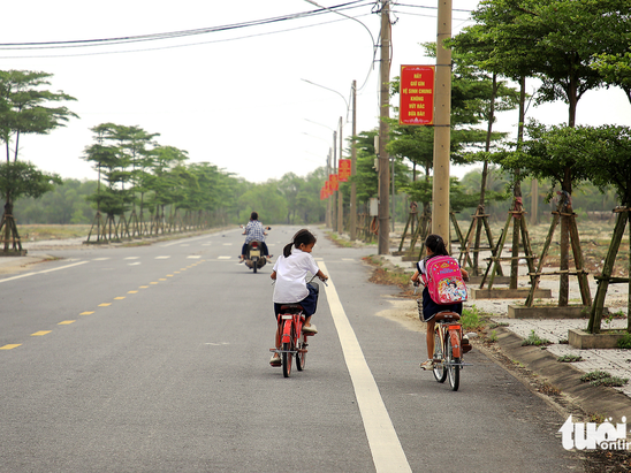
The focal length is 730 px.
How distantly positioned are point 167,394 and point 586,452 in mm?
3479

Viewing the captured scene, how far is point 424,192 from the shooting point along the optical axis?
22378 mm

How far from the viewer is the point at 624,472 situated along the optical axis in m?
4.66

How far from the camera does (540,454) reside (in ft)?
16.4

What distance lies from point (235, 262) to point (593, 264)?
12054 mm

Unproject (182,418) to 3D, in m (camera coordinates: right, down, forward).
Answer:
(-1.04, 1.42, 5.67)

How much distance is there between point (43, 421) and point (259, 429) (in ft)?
5.50

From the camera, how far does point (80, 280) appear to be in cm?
1894

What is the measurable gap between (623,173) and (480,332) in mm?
3097

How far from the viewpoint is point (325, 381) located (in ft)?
23.6

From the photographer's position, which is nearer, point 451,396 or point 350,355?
point 451,396

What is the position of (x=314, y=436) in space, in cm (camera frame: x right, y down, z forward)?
(-1, 144, 524)

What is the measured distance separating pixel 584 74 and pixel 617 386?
600 centimetres

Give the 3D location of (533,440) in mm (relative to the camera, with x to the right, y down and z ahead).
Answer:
(1562, 1462, 5312)

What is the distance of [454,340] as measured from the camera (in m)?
6.79

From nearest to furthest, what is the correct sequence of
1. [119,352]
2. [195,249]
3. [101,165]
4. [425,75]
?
[119,352] < [425,75] < [195,249] < [101,165]

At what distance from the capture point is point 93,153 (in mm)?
47258

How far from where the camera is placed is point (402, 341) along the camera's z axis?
9790mm

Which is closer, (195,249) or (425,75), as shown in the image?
(425,75)

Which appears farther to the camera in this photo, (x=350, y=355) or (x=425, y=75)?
(x=425, y=75)

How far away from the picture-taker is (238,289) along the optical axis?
1675cm

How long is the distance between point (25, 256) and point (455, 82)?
19367 millimetres

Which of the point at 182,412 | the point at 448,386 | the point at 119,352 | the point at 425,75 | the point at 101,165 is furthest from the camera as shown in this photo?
the point at 101,165
